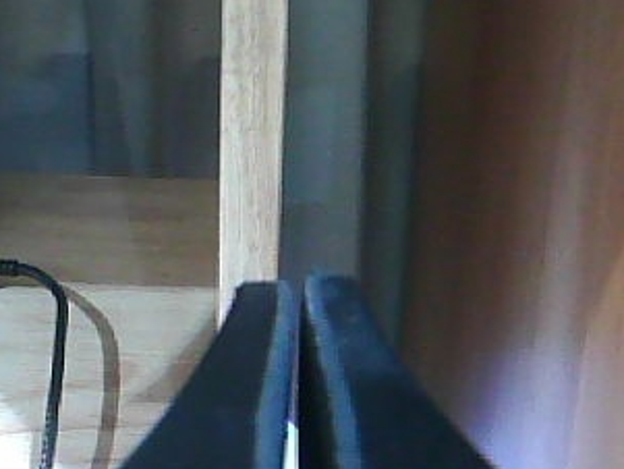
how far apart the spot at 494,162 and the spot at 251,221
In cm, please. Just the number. 27.7
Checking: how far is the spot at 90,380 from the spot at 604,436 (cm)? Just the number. 21.8
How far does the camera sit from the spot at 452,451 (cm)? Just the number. 8.5
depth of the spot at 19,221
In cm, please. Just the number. 54.3
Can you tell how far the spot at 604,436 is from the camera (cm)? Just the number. 45.9
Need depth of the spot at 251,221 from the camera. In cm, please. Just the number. 32.9
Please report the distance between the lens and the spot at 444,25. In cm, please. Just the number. 67.4
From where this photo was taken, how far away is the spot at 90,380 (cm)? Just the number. 42.8
